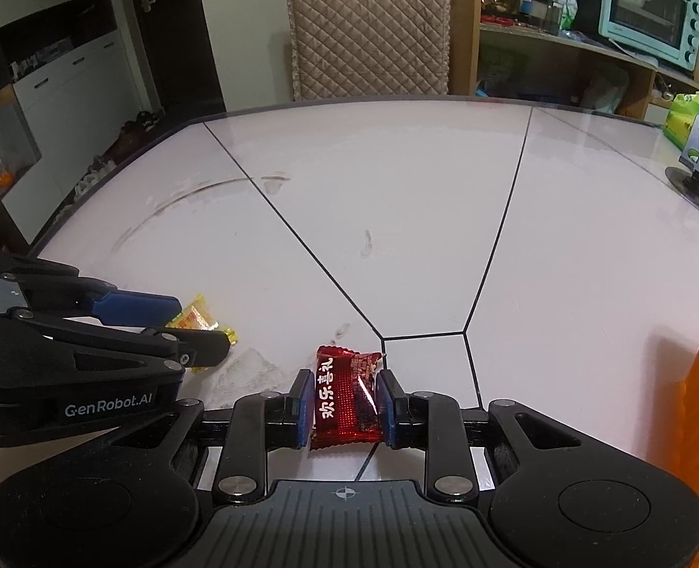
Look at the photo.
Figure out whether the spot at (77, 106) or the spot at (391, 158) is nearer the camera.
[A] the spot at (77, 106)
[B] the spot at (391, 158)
B
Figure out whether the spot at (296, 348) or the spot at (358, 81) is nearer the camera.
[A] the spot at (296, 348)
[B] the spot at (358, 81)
A
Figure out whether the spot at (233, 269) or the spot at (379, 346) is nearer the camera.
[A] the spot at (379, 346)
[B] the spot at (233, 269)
A
